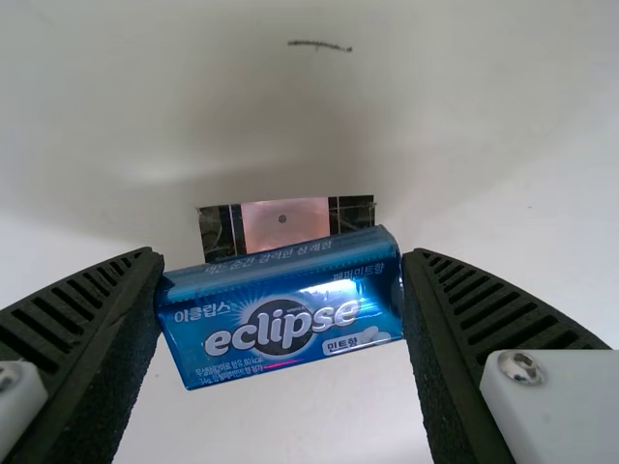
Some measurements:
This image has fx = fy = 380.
measured depth of the blue box near (286, 324) (cm):
11.7
point (121, 383) depth from viewpoint (cm):
8.8
point (452, 279) vs point (451, 42) closest:
point (452, 279)
point (376, 176) depth estimate (cm):
14.3
depth of point (16, 273) (cm):
14.4
the blue box near (286, 324) to point (16, 273) straight line (cm):
11.0
straight-line distance point (346, 173) to point (376, 176) (cm):
1.2
depth at point (346, 173) (cm):
14.1
